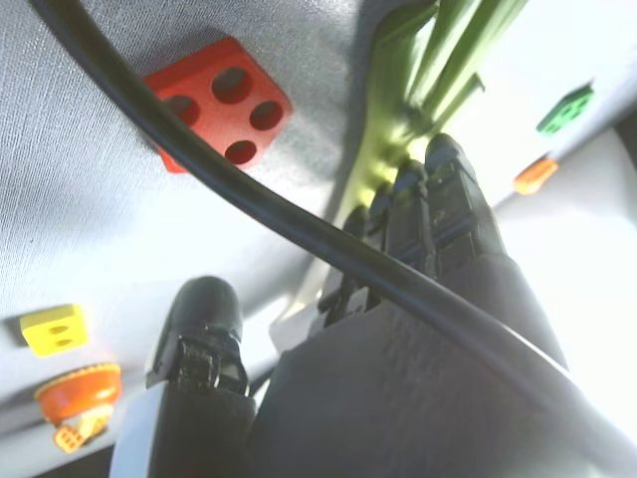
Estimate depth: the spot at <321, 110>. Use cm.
13.9 cm
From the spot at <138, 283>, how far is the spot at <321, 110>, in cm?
14.1 cm
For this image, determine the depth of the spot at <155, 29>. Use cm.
8.3 cm
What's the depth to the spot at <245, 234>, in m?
0.195 m
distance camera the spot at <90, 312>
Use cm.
18.5 cm
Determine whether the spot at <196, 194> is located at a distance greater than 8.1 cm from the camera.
yes
